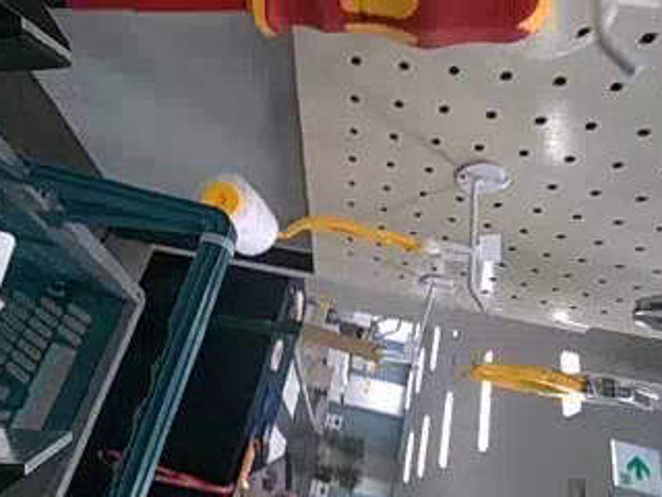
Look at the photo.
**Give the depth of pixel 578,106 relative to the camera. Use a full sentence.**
The estimated depth of pixel 578,106 from the camera is 27.2 centimetres.

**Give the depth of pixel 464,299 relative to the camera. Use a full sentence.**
The estimated depth of pixel 464,299 from the camera is 51.1 centimetres.

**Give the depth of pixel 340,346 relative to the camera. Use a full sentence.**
The estimated depth of pixel 340,346 from the camera is 46.1 centimetres.

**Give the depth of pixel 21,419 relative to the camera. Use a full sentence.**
The estimated depth of pixel 21,419 from the camera is 31.2 centimetres.

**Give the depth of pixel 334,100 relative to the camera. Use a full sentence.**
The estimated depth of pixel 334,100 from the camera is 30.4 centimetres.

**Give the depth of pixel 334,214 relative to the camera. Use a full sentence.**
The estimated depth of pixel 334,214 from the camera is 42.0 centimetres.

